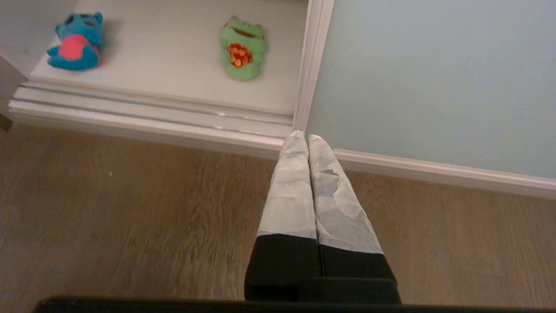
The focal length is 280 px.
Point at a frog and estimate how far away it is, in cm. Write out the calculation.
Pixel: (242, 35)
Opposite edges: (234, 79), (248, 22)
Span in pixels = √((248 - 234)² + (79 - 22)²) = 59 px
Actual span ≈ 16.3 cm
Distance from the camera = focal length · actual span / span in pixels = 280 · 16.3 / 59 = 77.4 cm
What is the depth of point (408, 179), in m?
0.750
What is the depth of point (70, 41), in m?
0.703
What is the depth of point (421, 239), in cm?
69.0
